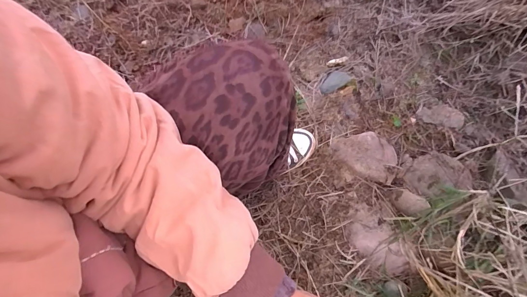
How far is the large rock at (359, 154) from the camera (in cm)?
71.0
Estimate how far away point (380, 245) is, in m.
0.638
